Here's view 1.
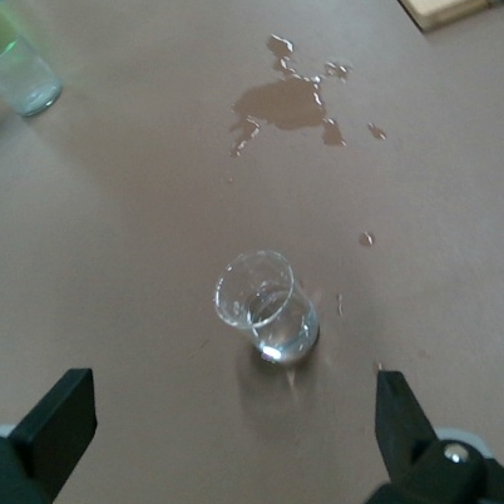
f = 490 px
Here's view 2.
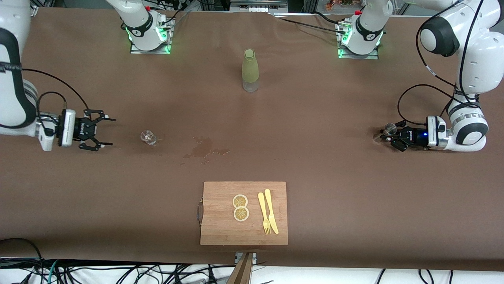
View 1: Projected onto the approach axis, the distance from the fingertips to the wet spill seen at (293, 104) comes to 298 mm.
